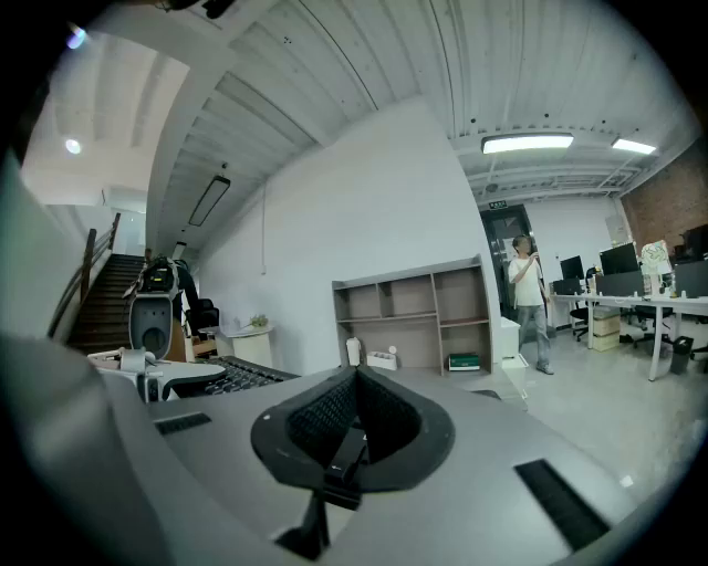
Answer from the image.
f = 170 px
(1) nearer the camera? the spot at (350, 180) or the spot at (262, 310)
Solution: the spot at (350, 180)
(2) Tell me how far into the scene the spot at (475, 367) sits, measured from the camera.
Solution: 70 centimetres
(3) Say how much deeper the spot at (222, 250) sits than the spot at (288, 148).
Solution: 80 centimetres
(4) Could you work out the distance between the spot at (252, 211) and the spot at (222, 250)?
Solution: 103 centimetres
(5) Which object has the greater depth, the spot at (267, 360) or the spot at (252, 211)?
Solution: the spot at (252, 211)
